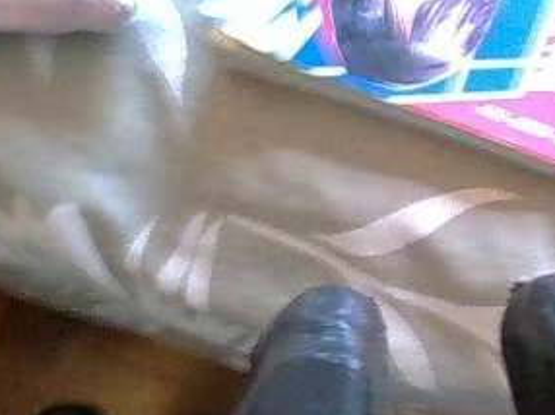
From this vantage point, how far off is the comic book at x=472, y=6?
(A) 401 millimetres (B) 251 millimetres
B
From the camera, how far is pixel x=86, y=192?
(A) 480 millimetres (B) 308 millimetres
B
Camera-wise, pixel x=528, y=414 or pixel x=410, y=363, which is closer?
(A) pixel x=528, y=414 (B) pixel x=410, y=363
A
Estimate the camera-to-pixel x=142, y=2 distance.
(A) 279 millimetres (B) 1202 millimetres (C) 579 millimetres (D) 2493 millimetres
A
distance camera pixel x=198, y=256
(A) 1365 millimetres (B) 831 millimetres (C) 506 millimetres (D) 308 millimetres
D
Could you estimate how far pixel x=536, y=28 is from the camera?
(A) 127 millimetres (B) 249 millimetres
B
